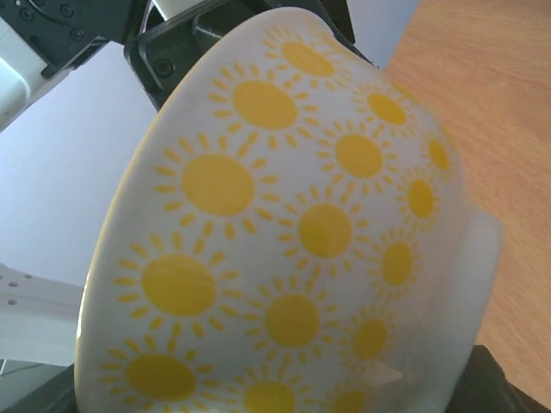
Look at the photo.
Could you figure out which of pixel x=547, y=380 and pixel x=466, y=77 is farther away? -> Pixel x=466, y=77
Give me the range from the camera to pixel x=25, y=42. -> 8.7 inches
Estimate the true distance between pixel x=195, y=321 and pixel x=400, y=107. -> 2.1 inches
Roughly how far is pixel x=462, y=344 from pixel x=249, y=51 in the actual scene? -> 2.5 inches
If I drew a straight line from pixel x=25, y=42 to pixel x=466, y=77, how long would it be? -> 13.2 inches
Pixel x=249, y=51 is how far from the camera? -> 2.6 inches
